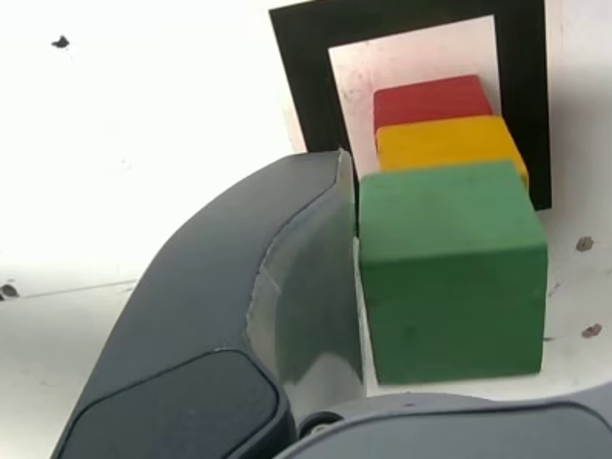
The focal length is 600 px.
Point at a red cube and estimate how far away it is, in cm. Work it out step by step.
Pixel: (446, 97)
Edge pixels: (373, 110), (485, 94)
Apparent size = √((485 − 373)² + (110 − 94)²) = 113 px
True size ≈ 4.0 cm
Depth = focal length × true size ÷ apparent size = 600 × 4.0 ÷ 113 = 21.2 cm
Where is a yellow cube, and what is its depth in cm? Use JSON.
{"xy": [480, 139], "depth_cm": 18.6}
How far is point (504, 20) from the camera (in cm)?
21.7
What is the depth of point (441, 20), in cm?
21.7
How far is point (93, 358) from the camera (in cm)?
32.0
